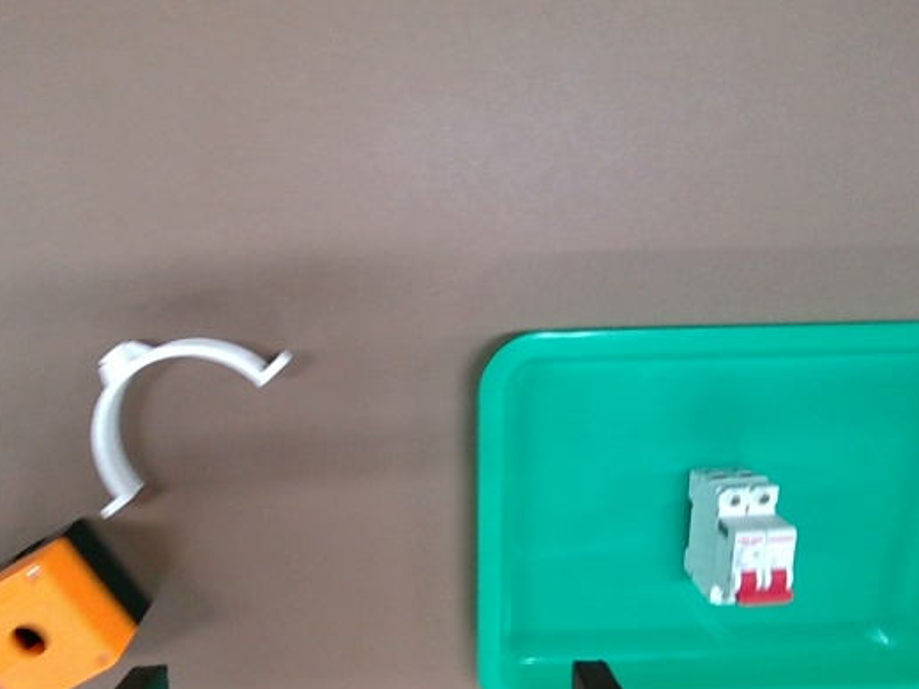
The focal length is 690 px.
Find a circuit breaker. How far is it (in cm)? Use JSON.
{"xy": [739, 536], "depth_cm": 38.6}
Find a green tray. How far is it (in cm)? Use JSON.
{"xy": [554, 529], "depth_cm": 45.2}
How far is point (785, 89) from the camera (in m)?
0.37
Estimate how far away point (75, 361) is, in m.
0.41
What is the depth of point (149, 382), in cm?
41.7
